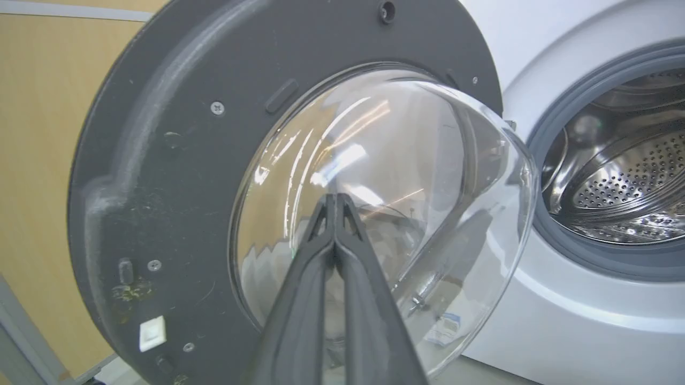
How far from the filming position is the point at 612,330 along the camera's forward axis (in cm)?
40.1

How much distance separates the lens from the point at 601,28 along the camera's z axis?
0.31m

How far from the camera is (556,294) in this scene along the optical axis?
443mm

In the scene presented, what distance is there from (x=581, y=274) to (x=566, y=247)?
5.4 cm

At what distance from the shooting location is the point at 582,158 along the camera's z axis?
644 mm

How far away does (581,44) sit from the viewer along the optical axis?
1.059 feet

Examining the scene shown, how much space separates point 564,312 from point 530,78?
399 millimetres

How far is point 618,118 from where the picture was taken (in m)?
0.58

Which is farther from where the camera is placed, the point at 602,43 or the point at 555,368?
the point at 555,368

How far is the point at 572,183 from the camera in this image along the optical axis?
2.106 ft

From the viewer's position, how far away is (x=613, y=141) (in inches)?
23.59

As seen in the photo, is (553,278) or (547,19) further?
(553,278)

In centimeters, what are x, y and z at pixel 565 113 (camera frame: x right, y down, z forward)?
(32.1, -10.4, 35.4)

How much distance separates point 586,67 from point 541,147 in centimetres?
11.8

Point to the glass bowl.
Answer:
[375,203]

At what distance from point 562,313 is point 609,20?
456 millimetres

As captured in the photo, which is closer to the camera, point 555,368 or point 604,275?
point 604,275

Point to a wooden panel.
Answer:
[37, 161]

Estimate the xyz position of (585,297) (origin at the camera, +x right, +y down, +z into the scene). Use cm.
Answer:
(42.3, 19.1, 42.3)
